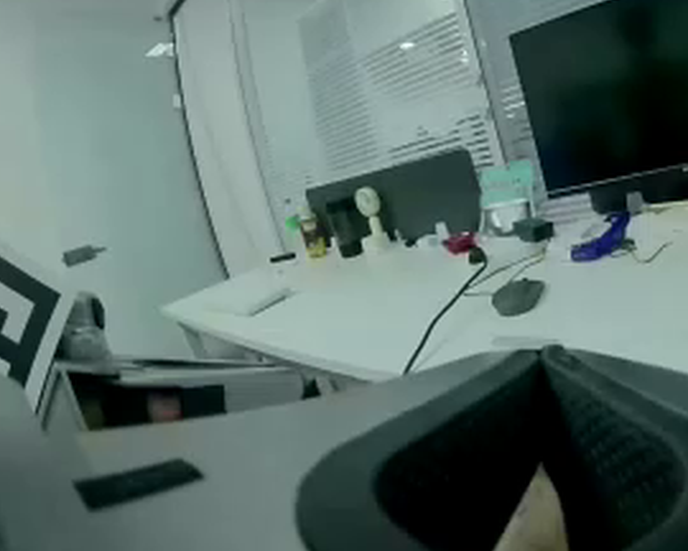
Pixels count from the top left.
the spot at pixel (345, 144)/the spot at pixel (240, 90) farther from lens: The spot at pixel (240, 90).
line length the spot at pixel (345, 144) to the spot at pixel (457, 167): 56 cm.
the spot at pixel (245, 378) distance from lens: 20 cm.
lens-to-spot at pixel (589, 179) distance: 61 cm.
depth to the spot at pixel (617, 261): 52 cm.
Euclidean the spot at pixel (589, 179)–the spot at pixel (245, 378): 68 cm.
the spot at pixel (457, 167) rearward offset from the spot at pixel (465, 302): 34 cm.
